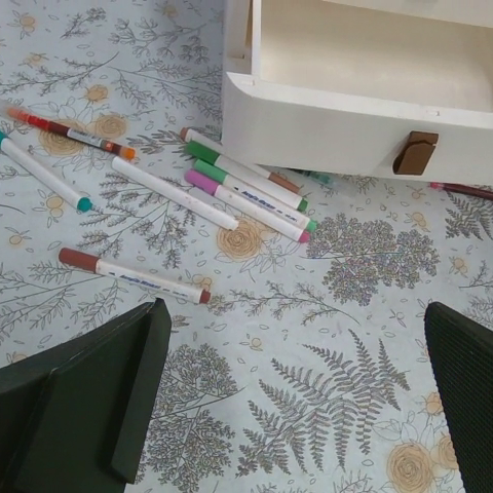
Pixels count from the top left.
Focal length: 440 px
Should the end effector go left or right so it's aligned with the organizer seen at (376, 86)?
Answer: Right
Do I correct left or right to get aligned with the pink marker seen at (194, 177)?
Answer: Left
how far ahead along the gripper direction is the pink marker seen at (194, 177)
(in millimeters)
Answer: 224 millimeters
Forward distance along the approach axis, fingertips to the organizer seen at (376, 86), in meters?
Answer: 0.267 meters
